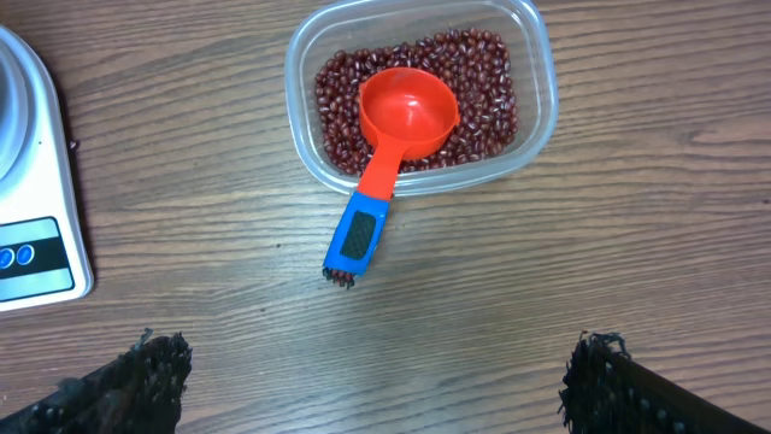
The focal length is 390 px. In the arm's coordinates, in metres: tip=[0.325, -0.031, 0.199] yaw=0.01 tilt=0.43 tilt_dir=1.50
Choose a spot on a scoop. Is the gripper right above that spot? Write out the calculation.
Scoop: at (407, 104)
Going straight down, the gripper lands at: (373, 259)
Gap right in the picture ≈ 0.022 m
Gap up in the picture ≈ 0.113 m
Picture right, in the arm's axes = (cos(yaw), sin(yaw)) = (cos(0.01), sin(0.01)) = (1.000, 0.010)
Picture up, in the arm's axes = (-sin(yaw), cos(yaw)) = (-0.010, 1.000)
Move = gap right · picture right + gap up · picture up = 0.022 · (1.000, 0.010) + 0.113 · (-0.010, 1.000) = (0.021, 0.113) m
Target = tip + move = (0.325, -0.031) + (0.021, 0.113) = (0.346, 0.082) m
Length of the move = √(0.021² + 0.113²) = 0.115 m
Lined up (within 0.02 m)? 0.115 ≥ 0.02, so no
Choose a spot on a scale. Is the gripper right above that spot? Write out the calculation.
Scale: at (46, 276)
Going straight down, the gripper lands at: (373, 259)
Gap right in the picture ≈ -0.240 m
Gap up in the picture ≈ -0.013 m
Picture right, in the arm's axes = (cos(yaw), sin(yaw)) = (cos(0.01), sin(0.01)) = (1.000, 0.010)
Picture up, in the arm's axes = (-sin(yaw), cos(yaw)) = (-0.010, 1.000)
Move = gap right · picture right + gap up · picture up = -0.240 · (1.000, 0.010) + (-0.013) · (-0.010, 1.000) = (-0.240, -0.015) m
Target = tip + move = (0.325, -0.031) + (-0.240, -0.015) = (0.085, -0.046) m
Length of the move = √((-0.240)² + (-0.015)²) = 0.240 m
Lined up (within 0.02 m)? 0.240 ≥ 0.02, so no
